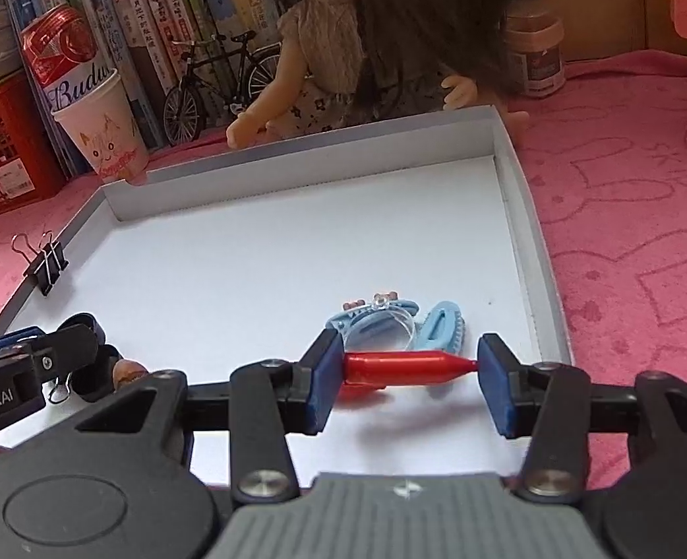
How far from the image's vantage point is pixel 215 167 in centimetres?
32.6

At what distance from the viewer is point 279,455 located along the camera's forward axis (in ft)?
0.227

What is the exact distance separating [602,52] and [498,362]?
36.5 cm

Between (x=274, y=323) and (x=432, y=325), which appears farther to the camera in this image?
(x=274, y=323)

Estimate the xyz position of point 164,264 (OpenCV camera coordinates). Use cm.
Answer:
(-11.5, -0.7, 30.0)

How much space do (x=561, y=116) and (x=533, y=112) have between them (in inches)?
0.89

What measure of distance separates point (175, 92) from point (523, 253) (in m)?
0.393

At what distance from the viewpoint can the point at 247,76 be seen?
0.430 metres

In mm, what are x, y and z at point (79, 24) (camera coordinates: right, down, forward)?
(-251, -219, 358)

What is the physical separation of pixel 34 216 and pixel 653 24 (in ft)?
2.119

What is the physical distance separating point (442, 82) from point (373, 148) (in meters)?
0.066

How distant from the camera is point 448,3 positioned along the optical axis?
262 mm

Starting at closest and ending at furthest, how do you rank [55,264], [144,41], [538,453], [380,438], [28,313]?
[538,453], [380,438], [28,313], [55,264], [144,41]

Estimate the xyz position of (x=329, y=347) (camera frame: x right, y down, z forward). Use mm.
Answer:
(-4, 17, 125)

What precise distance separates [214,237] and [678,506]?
29.4 centimetres

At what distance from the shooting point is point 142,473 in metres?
0.060

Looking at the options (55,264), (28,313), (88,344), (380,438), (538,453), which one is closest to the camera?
(538,453)

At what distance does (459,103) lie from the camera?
274mm

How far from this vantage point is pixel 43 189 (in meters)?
0.493

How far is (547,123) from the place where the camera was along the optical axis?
0.307m

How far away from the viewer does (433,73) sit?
298 millimetres

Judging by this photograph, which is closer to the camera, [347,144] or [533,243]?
[533,243]
